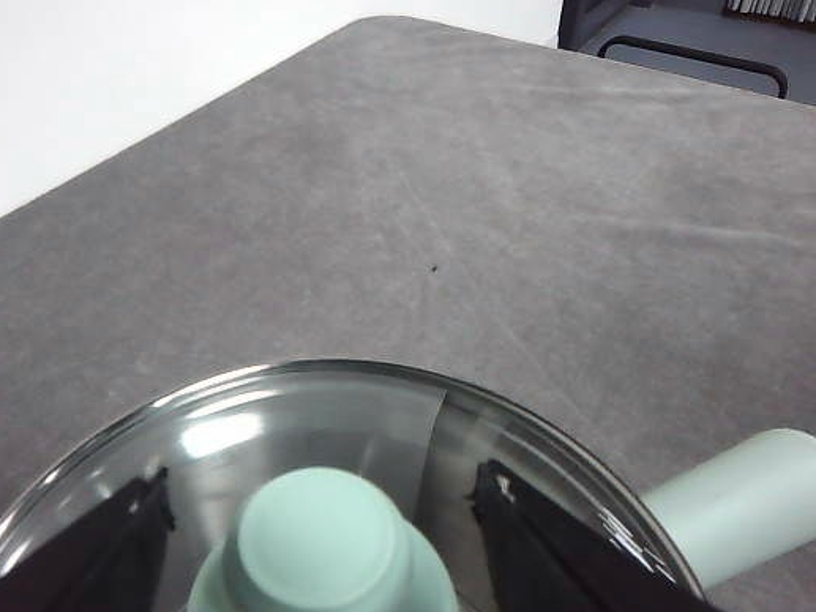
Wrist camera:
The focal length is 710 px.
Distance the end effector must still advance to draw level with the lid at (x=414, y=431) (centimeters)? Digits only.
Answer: 6.8
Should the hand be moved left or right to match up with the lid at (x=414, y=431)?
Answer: right
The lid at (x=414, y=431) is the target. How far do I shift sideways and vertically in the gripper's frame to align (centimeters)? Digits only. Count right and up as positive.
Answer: (2.4, -2.8)
